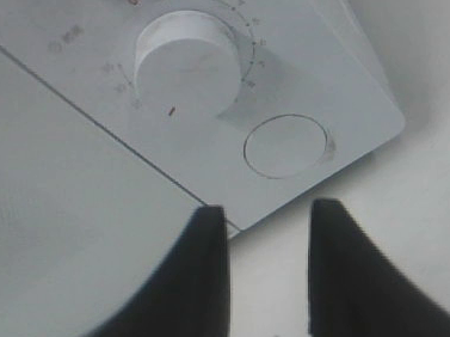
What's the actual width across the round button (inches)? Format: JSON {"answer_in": 1.4}
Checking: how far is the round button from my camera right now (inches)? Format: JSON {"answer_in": 9.7}
